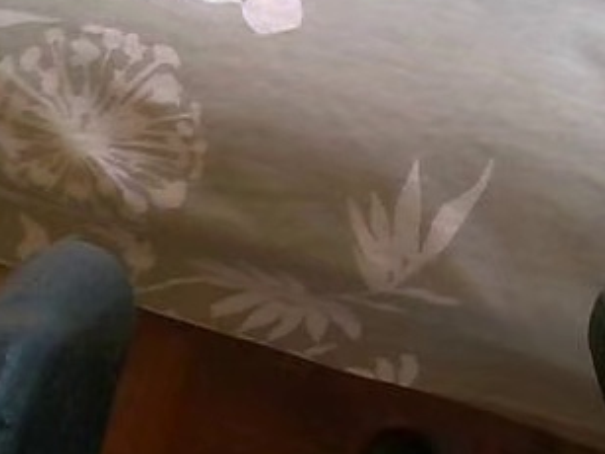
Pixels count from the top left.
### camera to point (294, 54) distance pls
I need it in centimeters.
27.6 centimeters or so.

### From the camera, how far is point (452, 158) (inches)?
About 10.7 inches from the camera.

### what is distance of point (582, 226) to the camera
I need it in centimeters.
Its depth is about 27.1 centimeters.

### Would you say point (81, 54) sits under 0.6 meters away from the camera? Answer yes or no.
Yes

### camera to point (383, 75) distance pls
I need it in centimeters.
Roughly 27.4 centimeters from the viewpoint.

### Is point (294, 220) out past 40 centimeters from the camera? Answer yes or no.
No

